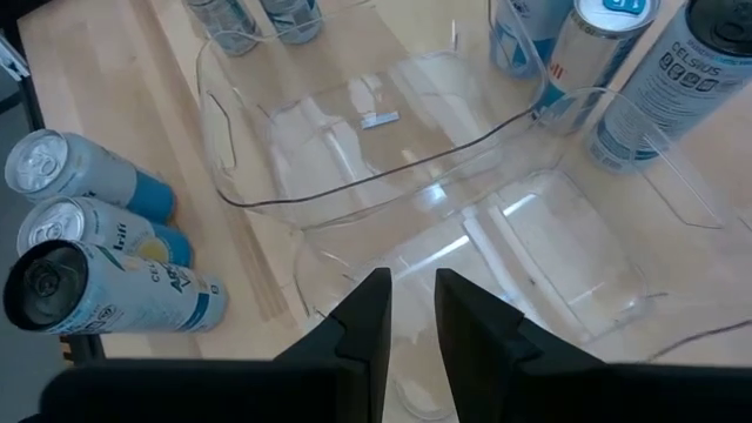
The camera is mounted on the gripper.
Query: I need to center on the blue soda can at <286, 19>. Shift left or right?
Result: left
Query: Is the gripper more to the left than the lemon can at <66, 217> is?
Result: Nope
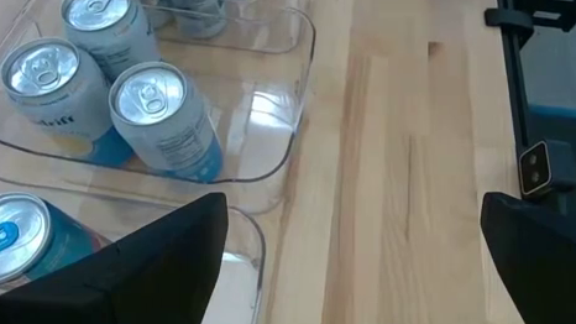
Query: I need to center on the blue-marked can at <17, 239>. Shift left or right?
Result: left
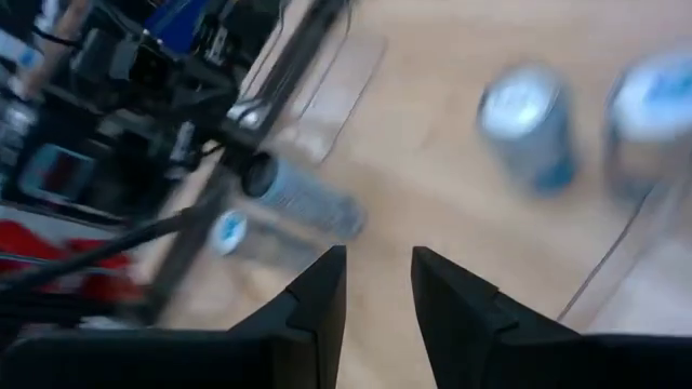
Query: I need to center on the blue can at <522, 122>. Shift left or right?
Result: right
